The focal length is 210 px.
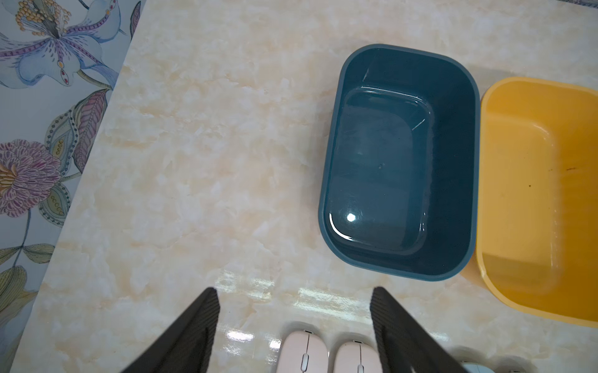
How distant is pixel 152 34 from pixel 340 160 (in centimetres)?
34.5

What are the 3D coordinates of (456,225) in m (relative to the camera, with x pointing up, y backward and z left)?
(-0.044, -0.232, -0.177)

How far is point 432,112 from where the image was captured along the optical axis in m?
0.30

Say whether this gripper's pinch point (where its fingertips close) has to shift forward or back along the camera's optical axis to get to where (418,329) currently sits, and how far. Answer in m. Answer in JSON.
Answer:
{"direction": "back", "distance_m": 0.026}

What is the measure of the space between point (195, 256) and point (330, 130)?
0.742ft

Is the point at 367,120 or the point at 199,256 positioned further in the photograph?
the point at 367,120

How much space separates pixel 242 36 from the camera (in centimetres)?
32.8

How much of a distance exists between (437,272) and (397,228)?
2.74 inches

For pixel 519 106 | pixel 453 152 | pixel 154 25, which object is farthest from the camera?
pixel 154 25

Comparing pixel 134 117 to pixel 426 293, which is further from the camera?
pixel 134 117

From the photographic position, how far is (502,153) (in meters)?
0.29

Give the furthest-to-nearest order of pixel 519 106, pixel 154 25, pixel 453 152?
pixel 154 25, pixel 519 106, pixel 453 152

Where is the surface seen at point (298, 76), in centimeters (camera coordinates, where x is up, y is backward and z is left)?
(15.1, -31.7, -0.2)

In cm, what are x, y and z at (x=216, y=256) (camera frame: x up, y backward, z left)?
(-9.1, -27.3, 10.5)

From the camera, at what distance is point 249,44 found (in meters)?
0.33

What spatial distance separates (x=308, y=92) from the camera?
31.2 cm

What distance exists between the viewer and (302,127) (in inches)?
11.93

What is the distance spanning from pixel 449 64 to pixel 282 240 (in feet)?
0.94

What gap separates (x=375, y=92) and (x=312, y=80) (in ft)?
0.30

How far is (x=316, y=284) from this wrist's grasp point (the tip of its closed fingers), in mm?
189

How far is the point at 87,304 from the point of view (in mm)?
261

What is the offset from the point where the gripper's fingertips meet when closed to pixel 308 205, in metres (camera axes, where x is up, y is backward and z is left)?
(0.021, -0.189, -0.015)

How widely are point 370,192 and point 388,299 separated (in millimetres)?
212

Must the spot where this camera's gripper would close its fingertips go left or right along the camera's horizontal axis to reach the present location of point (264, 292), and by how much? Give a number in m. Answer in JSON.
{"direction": "left", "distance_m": 0.040}

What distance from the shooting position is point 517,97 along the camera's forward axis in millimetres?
267

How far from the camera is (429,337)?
0.217 feet

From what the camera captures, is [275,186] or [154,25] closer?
[275,186]
